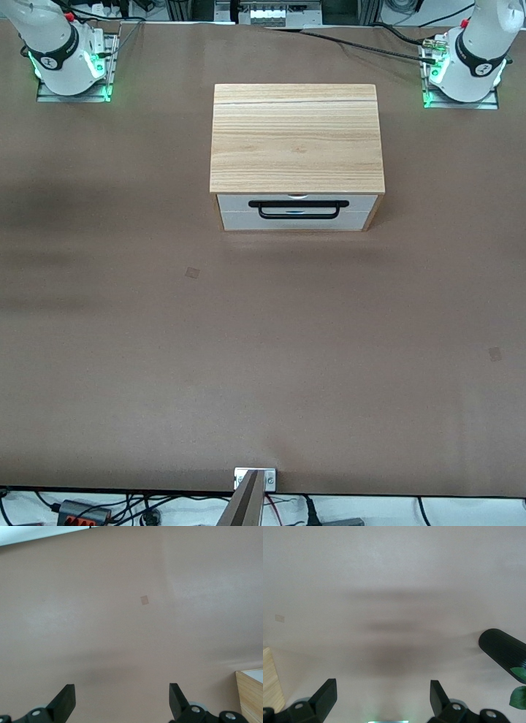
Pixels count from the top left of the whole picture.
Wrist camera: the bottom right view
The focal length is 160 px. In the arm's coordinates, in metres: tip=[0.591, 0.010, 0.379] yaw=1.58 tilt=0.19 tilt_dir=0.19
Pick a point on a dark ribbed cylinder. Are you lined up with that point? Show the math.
Dark ribbed cylinder: at (505, 653)
Going straight down, the gripper lands at: (386, 609)
Offset right in the picture ≈ 0.333 m
Offset up in the picture ≈ -0.109 m
Picture right, in the arm's axes = (cos(yaw), sin(yaw)) = (cos(1.58), sin(1.58)) = (-0.009, 1.000)
Picture up, in the arm's axes = (-sin(yaw), cos(yaw)) = (-1.000, -0.009)
Move = offset right × picture right + offset up × picture up = 0.333 × (-0.009, 1.000) + (-0.109) × (-1.000, -0.009) = (0.106, 0.334) m
New position = tip + move = (0.591, 0.010) + (0.106, 0.334) = (0.697, 0.344) m
Distance to move = √(0.106² + 0.334²) = 0.350 m
Lined up (within 0.02 m)? 0.350 ≥ 0.02, so no
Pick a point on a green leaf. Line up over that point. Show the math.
Green leaf: at (518, 696)
Going straight down, the gripper lands at: (386, 609)
Offset right in the picture ≈ 0.294 m
Offset up in the picture ≈ -0.157 m
Picture right, in the arm's axes = (cos(yaw), sin(yaw)) = (cos(1.58), sin(1.58)) = (-0.009, 1.000)
Picture up, in the arm's axes = (-sin(yaw), cos(yaw)) = (-1.000, -0.009)
Move = offset right × picture right + offset up × picture up = 0.294 × (-0.009, 1.000) + (-0.157) × (-1.000, -0.009) = (0.154, 0.295) m
New position = tip + move = (0.591, 0.010) + (0.154, 0.295) = (0.745, 0.305) m
Distance to move = √(0.154² + 0.295²) = 0.333 m
Already lined up (within 0.02 m)? 0.333 ≥ 0.02, so no
